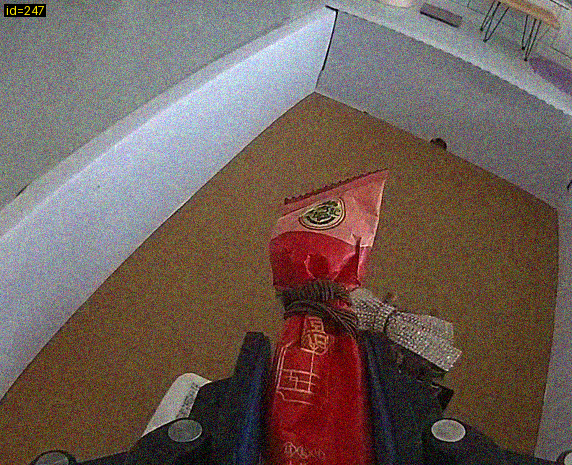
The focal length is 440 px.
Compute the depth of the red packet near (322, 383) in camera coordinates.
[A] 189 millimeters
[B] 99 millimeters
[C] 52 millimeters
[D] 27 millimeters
[B]
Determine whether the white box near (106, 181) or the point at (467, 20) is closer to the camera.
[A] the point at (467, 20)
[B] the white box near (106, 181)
[B]
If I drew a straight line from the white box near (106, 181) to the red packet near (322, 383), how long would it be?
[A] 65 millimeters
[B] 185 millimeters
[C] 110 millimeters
[B]
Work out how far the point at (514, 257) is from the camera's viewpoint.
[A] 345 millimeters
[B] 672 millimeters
[A]
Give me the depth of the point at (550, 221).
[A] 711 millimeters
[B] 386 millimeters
[B]
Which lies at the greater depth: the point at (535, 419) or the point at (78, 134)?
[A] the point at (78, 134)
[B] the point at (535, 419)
[A]
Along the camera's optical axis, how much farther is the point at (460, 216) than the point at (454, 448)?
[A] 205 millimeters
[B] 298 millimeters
[B]
